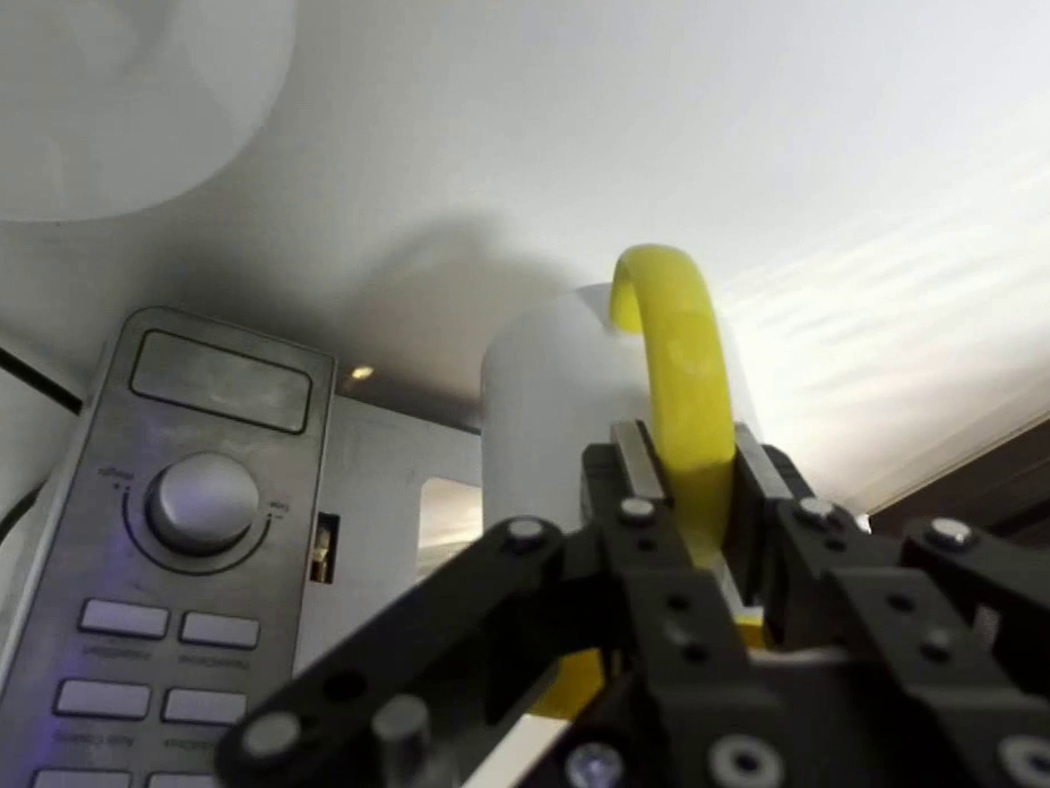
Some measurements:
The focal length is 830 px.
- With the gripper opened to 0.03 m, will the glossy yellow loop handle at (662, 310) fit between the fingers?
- yes
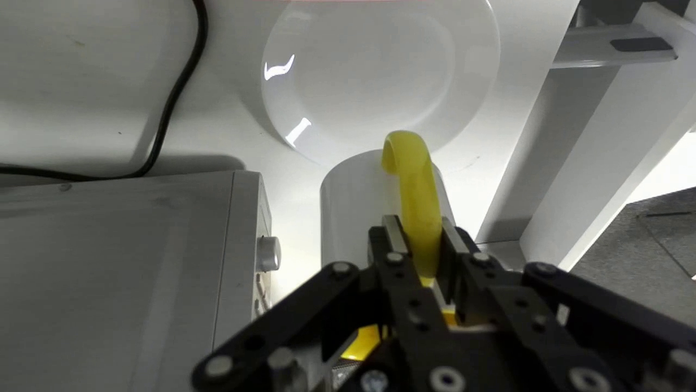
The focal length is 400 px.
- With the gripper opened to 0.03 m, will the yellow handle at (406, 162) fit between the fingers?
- yes
